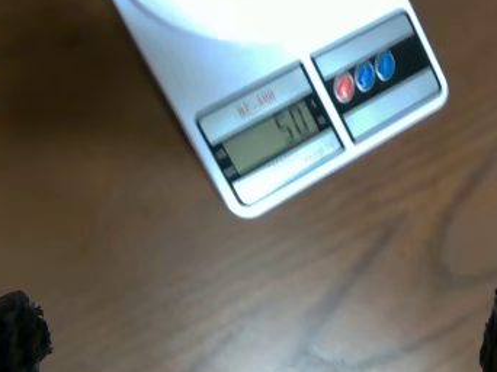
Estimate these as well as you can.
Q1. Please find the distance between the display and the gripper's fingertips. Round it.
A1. 17 centimetres

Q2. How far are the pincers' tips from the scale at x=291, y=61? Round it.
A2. 18 centimetres

